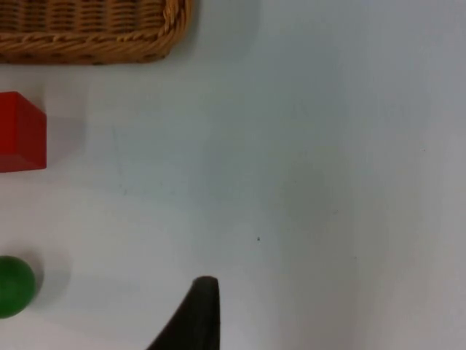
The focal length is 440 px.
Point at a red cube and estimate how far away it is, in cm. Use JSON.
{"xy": [20, 133], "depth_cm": 33.2}
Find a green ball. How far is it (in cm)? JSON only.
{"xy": [14, 286], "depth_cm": 31.7}
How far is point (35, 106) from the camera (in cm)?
37.1
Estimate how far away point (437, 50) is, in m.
0.387
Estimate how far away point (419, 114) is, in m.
0.374
